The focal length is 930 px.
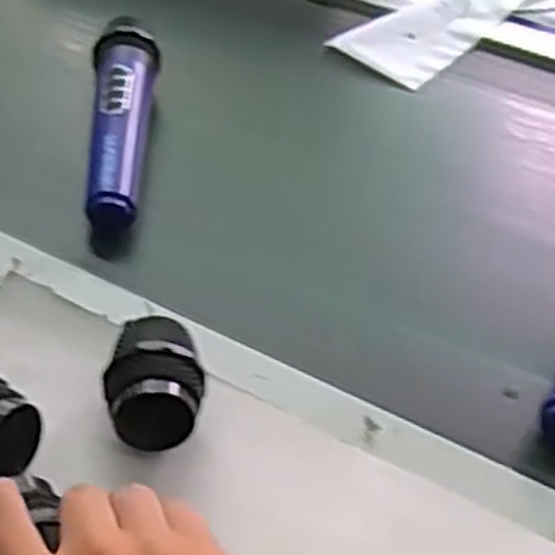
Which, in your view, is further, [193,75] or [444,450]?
[193,75]

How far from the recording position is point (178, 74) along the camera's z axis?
0.709 m

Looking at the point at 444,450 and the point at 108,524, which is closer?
the point at 108,524

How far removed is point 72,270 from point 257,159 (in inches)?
8.15

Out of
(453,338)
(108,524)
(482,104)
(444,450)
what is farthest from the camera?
(482,104)

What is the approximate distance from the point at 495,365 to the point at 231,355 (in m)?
0.241

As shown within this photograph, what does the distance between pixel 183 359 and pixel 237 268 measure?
0.197 meters

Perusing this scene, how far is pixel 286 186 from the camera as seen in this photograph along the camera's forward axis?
68.9cm

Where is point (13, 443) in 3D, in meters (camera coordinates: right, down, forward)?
(-0.118, 0.074, 0.406)

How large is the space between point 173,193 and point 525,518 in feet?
1.028

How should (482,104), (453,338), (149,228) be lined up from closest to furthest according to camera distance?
(149,228), (453,338), (482,104)

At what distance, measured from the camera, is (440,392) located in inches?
25.08

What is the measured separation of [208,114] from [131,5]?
0.943ft

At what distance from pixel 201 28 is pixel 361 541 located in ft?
2.014

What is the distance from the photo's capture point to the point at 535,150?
731 millimetres

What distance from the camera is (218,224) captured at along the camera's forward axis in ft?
2.098

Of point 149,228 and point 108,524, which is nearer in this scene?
point 108,524

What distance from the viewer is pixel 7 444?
0.402m

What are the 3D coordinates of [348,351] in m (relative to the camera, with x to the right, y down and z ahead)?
(0.047, 0.050, 0.633)

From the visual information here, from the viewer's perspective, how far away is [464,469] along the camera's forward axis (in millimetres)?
465

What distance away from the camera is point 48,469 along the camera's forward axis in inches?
16.45

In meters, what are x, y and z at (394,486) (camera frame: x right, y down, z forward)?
(0.055, 0.099, 0.446)

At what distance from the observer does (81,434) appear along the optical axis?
1.442ft
